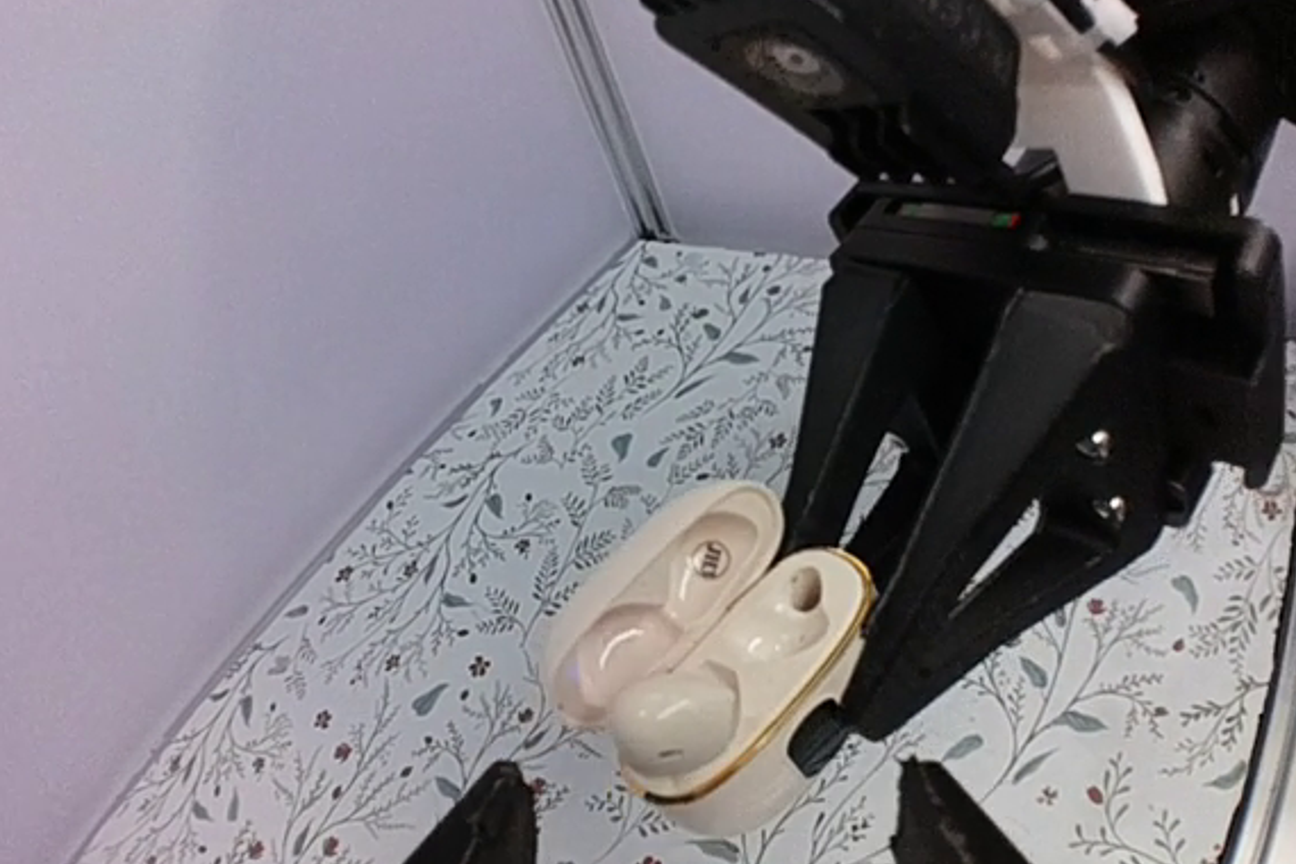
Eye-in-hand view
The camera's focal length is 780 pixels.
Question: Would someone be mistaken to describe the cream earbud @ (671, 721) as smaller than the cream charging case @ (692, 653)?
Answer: no

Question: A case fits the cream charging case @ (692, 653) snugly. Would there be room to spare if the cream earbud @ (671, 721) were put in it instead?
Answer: yes

